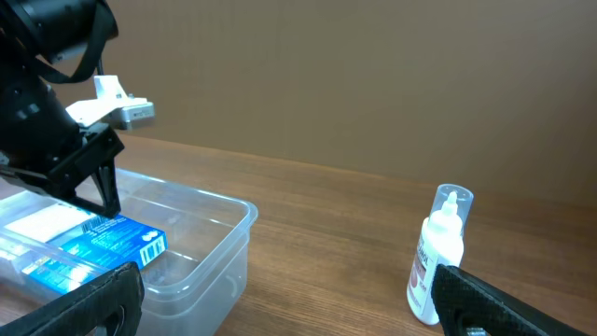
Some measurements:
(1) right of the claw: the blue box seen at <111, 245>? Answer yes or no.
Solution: No.
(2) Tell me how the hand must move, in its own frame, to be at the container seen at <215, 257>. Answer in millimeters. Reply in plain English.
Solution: Measured from the fingertips in the tool frame, the container seen at <215, 257> lies 63 mm to the left, 89 mm down and 111 mm forward.
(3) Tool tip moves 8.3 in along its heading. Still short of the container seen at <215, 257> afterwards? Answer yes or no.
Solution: No.
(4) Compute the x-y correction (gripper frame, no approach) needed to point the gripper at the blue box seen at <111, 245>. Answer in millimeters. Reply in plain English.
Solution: To line the gripper up with the blue box seen at <111, 245> in its own frame, it should move 204 mm to the left and 144 mm down.
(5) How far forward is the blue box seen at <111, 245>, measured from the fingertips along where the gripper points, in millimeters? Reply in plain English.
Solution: The remaining forward travel before the fingers are even with the blue box seen at <111, 245> is 191 mm.
